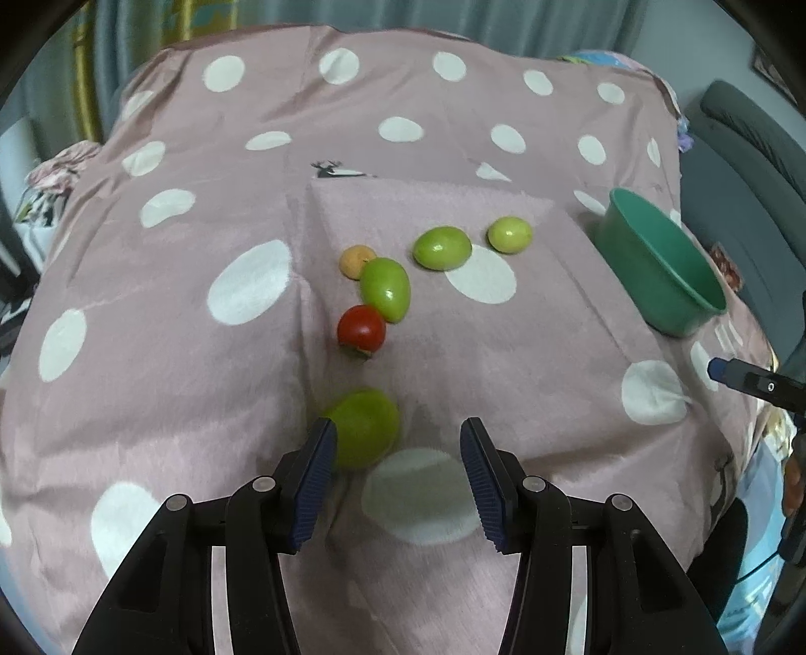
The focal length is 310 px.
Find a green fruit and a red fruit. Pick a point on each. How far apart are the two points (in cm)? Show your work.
Green fruit: pixel (384, 280), depth: about 19.6 cm
Red fruit: pixel (362, 326), depth: about 18.1 cm
Difference in the image plane: about 3.2 cm
Depth difference = 19.6 - 18.1 = 1.5 cm
Total distance = sqrt(difference in the image plane^2 + depth difference^2) = sqrt(3.2^2 + 1.5^2) = 3.5 cm
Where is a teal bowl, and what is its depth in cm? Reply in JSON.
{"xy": [645, 251], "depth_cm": 21.7}
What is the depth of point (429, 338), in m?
0.211
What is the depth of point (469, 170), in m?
0.357
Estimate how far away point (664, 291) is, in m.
0.217
